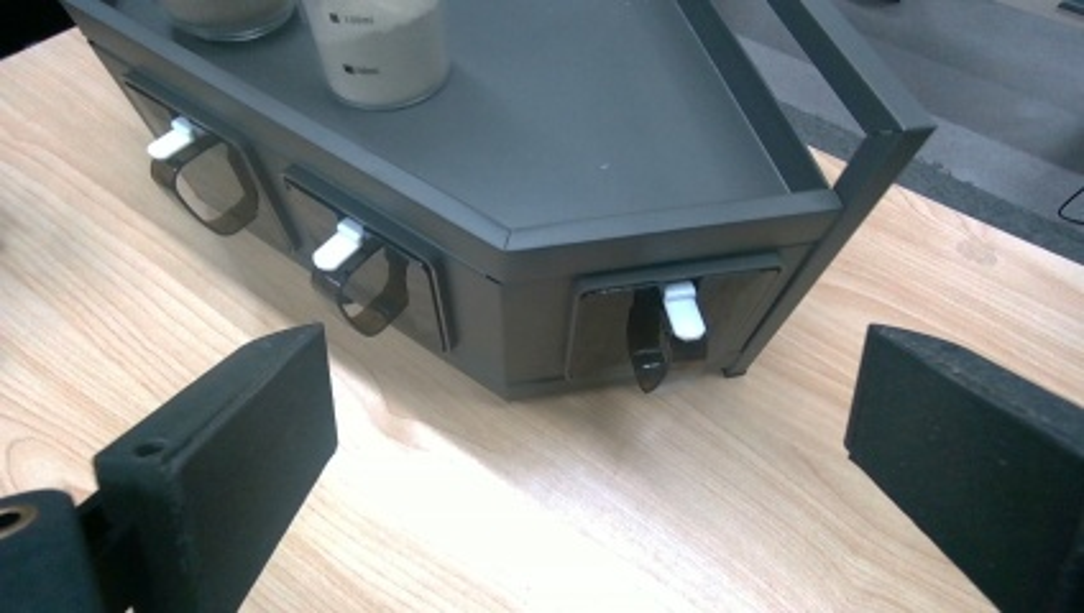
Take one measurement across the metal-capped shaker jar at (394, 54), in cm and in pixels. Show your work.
True size ≈ 4.9 cm
Endpoints: (320, 54), (446, 54)
Apparent size = 446 - 320 = 126 px
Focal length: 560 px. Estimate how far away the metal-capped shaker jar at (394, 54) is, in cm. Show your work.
Distance = focal length · true size / apparent size = 560 · 4.9 / 126 = 21.8 cm
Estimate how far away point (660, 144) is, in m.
0.231
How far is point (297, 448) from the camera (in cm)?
8.1
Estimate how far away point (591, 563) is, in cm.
24.5
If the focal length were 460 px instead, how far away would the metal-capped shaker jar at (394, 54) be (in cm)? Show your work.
Distance = focal length · true size / apparent size = 460 · 4.9 / 126 = 17.9 cm
